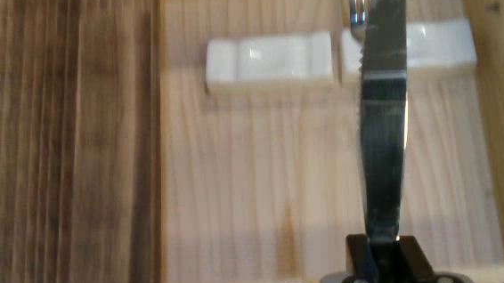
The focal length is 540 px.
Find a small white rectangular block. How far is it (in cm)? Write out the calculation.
Location: (272, 62)
Edge pixels: (207, 67), (331, 58)
Apparent span = √((331 − 207)² + (67 − 58)²) = 124 px
True span ≈ 10.2 cm
Depth = focal length × true span ÷ apparent span = 540 × 10.2 ÷ 124 = 44.4 cm
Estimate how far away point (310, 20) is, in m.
0.466
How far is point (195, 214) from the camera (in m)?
0.429
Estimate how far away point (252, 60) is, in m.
0.440
